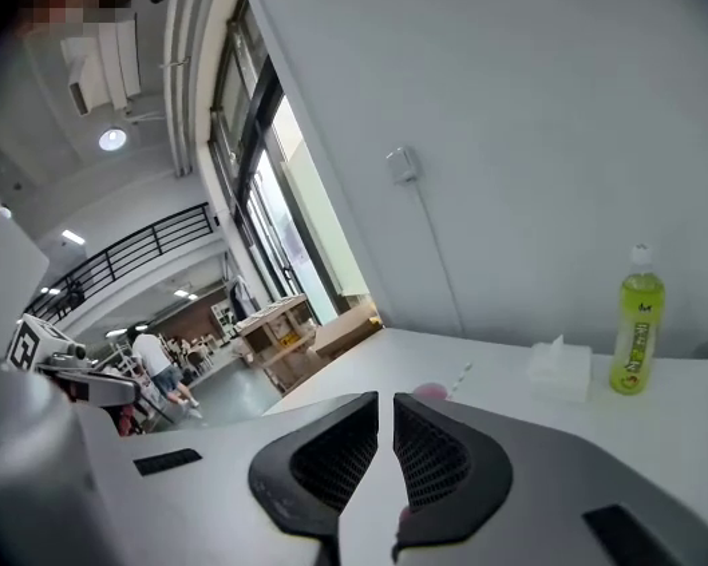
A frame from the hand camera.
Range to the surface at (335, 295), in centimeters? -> Approximately 176.9 centimeters.
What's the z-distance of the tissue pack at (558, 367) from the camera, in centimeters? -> Approximately 19.4 centimeters.
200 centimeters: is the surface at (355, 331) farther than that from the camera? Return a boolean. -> False
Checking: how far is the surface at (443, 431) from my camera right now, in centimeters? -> Approximately 5.9 centimeters.
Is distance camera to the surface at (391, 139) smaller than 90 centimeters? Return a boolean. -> True
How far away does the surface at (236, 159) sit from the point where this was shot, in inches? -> Approximately 84.0 inches.
